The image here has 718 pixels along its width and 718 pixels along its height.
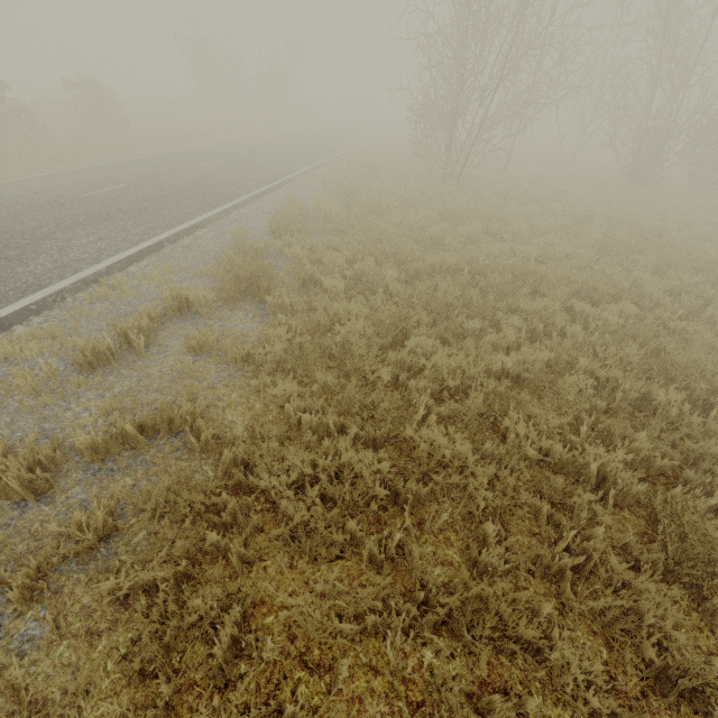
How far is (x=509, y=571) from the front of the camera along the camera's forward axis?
3064 mm

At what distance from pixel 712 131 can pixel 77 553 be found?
85.5 ft

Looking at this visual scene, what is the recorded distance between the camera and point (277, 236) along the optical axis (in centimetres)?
894

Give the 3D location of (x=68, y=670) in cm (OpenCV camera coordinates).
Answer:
(-192, 206, 238)

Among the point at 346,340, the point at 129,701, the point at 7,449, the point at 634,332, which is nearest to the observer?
the point at 129,701

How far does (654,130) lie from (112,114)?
29.4m

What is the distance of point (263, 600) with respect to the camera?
2812 mm

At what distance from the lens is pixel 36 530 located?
2.95 meters

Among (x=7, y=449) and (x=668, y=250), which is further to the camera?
(x=668, y=250)

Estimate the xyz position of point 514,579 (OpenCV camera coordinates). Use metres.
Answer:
(1.30, 1.84, 3.00)

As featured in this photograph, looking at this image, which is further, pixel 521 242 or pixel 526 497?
pixel 521 242

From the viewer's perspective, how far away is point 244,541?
3008mm

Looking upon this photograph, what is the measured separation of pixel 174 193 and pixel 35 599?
1124cm

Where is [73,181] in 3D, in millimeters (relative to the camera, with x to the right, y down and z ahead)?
(-9016, -5615, 11336)

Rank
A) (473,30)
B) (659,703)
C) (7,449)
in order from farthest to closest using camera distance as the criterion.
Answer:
(473,30) → (7,449) → (659,703)

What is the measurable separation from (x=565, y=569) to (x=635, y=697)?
80 centimetres

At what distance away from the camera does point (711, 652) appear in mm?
2725

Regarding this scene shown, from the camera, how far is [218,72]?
33062 mm

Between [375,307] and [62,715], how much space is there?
215 inches

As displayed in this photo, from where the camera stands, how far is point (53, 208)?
8906mm

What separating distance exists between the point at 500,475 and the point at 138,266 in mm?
7414

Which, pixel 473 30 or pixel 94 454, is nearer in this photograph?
pixel 94 454

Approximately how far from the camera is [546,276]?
718 cm
